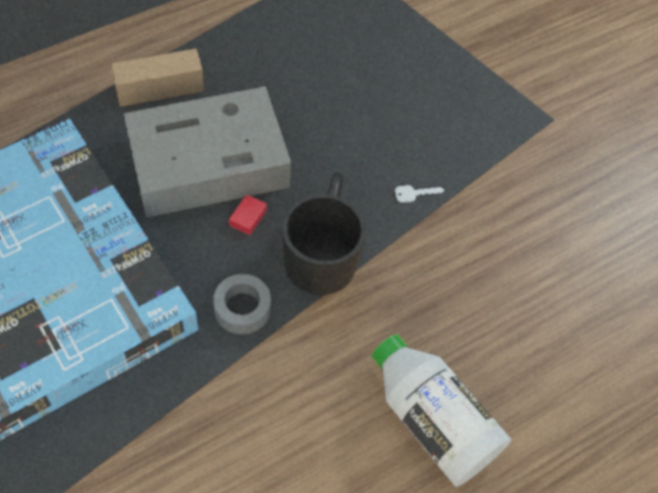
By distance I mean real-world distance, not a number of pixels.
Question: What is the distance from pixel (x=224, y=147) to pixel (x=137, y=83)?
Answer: About 0.129 m.

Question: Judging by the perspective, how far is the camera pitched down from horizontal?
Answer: About 59°.

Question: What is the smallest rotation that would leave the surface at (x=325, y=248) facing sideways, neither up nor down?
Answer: About 90°.

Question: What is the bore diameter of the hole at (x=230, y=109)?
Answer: About 0.017 m.

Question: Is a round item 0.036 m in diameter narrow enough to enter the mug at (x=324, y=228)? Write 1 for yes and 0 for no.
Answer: 1

